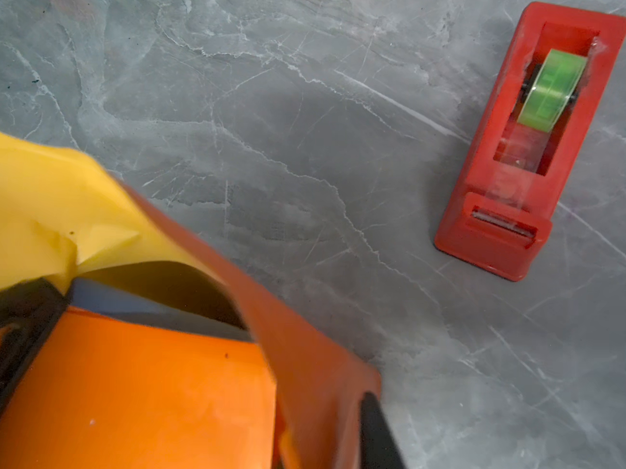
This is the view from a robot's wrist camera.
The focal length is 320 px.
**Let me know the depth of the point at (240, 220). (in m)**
Around 0.282 meters

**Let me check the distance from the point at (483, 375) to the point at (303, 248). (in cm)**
Around 14.9 centimeters

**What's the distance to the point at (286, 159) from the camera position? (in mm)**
Around 288 millimeters

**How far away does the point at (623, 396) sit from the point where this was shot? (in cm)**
Around 18.2 centimeters

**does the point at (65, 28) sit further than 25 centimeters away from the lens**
Yes

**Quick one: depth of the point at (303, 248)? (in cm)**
Around 26.0 centimeters

